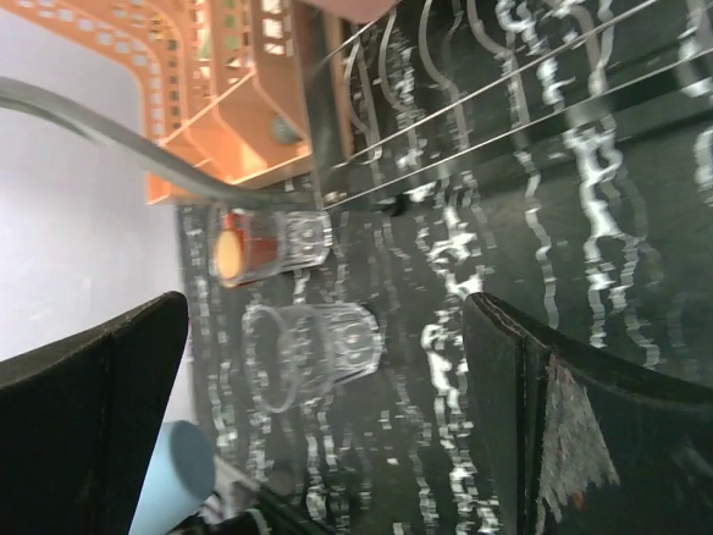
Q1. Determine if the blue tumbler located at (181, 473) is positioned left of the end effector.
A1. Yes

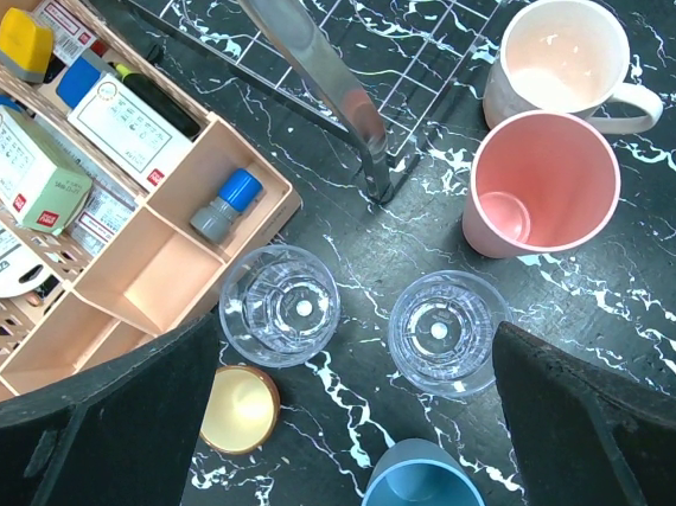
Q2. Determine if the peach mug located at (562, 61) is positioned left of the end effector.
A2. No

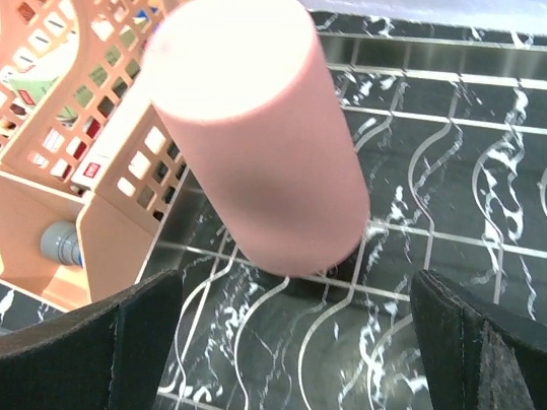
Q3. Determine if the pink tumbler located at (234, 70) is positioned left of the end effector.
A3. Yes

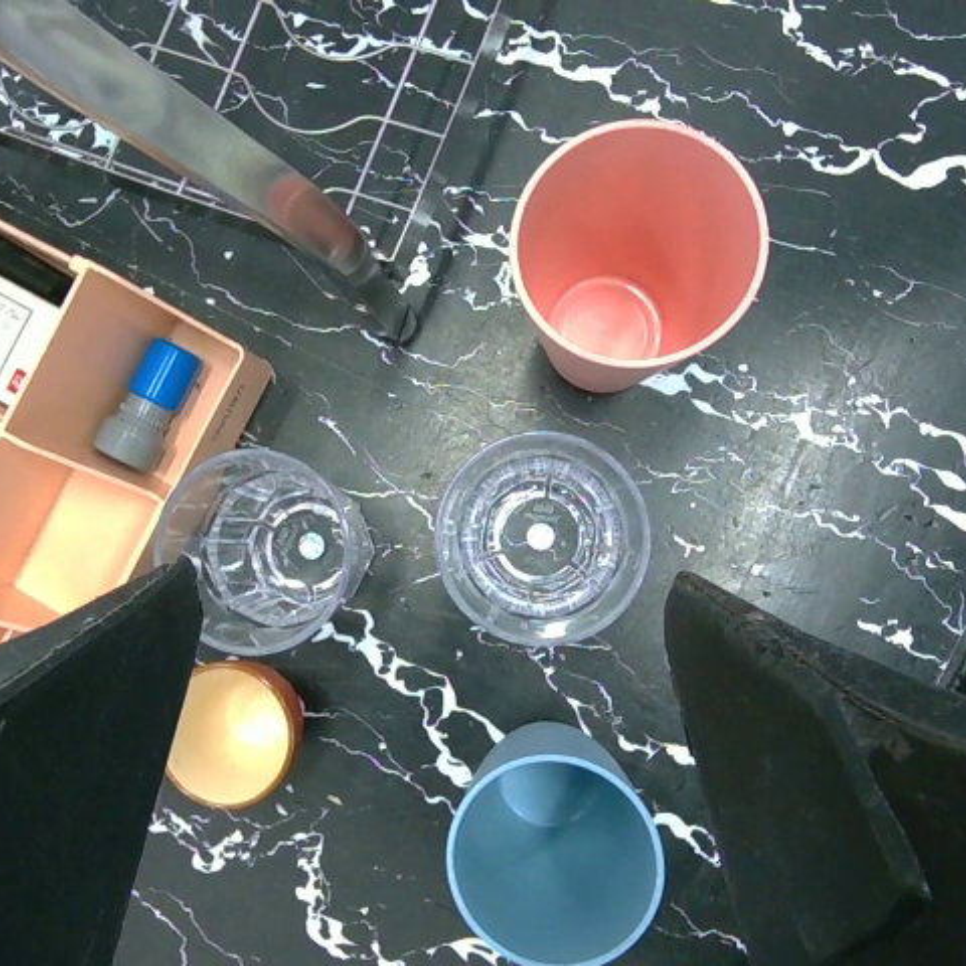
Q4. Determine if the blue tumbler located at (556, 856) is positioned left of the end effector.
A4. No

